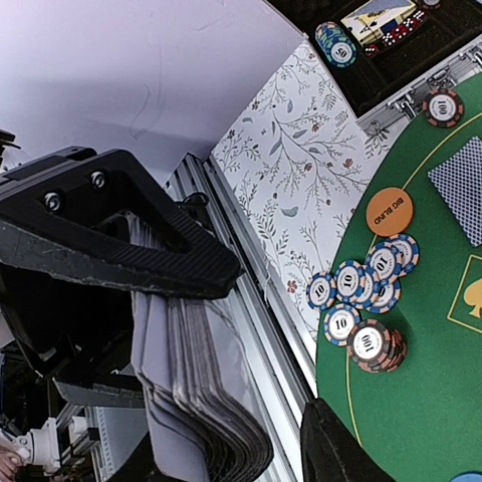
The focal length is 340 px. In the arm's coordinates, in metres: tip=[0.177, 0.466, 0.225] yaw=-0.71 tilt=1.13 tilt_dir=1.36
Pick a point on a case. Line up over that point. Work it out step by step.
Case: pixel (386, 85)
Spot straight below the gripper: (436, 388)
Error right in the image ≈ 0.037 m (measured parallel to the ground, though from here the point appears left of the landing spot)
Error up in the image ≈ 0.296 m
Image right, in the arm's axes = (cos(yaw), sin(yaw)) = (cos(-0.71), sin(-0.71)) = (0.758, -0.652)
Image up, in the arm's axes = (-sin(yaw), cos(yaw)) = (0.652, 0.758)
Move = error right × image right + error up × image up = 0.037 × (0.758, -0.652) + 0.296 × (0.652, 0.758) = (0.221, 0.200) m
New position = tip + move = (0.177, 0.466) + (0.221, 0.200) = (0.398, 0.666) m
Length of the move = √(0.221² + 0.200²) = 0.298 m
Lined up already (within 0.02 m)? 0.298 ≥ 0.02, so no
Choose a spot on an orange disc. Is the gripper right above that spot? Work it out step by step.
Orange disc: pixel (391, 208)
Spot straight below the gripper: (436, 388)
Error right in the image ≈ -0.007 m
Error up in the image ≈ 0.164 m
Image right, in the arm's axes = (cos(yaw), sin(yaw)) = (cos(-0.71), sin(-0.71)) = (0.758, -0.652)
Image up, in the arm's axes = (-sin(yaw), cos(yaw)) = (0.652, 0.758)
Move = error right × image right + error up × image up = -0.007 × (0.758, -0.652) + 0.164 × (0.652, 0.758) = (0.102, 0.129) m
New position = tip + move = (0.177, 0.466) + (0.102, 0.129) = (0.279, 0.595) m
Length of the move = √(0.102² + 0.129²) = 0.164 m
Lined up (within 0.02 m)? 0.164 ≥ 0.02, so no
